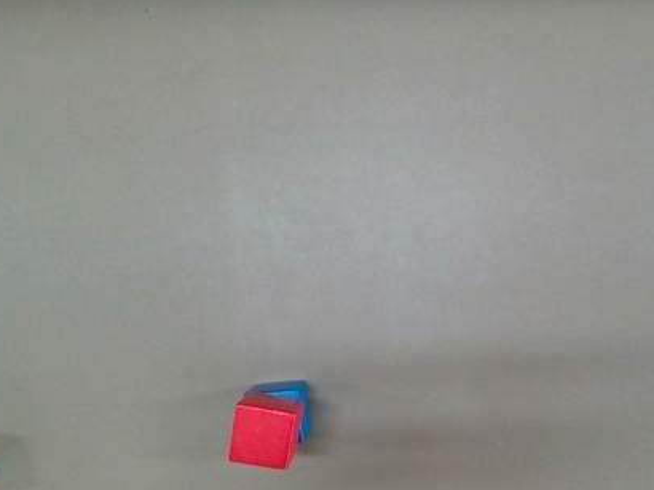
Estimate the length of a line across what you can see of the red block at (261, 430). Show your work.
Actual span ≈ 5.2 cm
Edges: (233, 426), (297, 436)
Span in the image = √((297 - 233)² + (436 - 426)²) = 65 px
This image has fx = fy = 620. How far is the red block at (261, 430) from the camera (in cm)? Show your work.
Depth = focal length · actual span / span in the image = 620 · 5.2 / 65 = 49.6 cm
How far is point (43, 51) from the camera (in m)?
0.566
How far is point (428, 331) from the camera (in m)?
0.588
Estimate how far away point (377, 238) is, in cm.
58.1
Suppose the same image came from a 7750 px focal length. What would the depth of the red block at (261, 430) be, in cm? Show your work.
Depth = focal length · actual span / span in the image = 7750 · 5.2 / 65 = 620.0 cm
